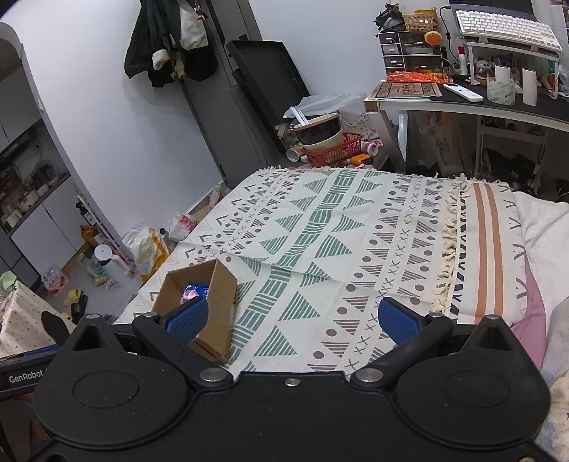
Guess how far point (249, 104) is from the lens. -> 94.5 centimetres
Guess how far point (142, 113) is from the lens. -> 132.3 centimetres
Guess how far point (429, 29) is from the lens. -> 58.2 centimetres
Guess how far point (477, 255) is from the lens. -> 41.9 centimetres
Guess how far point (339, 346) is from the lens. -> 39.7 centimetres
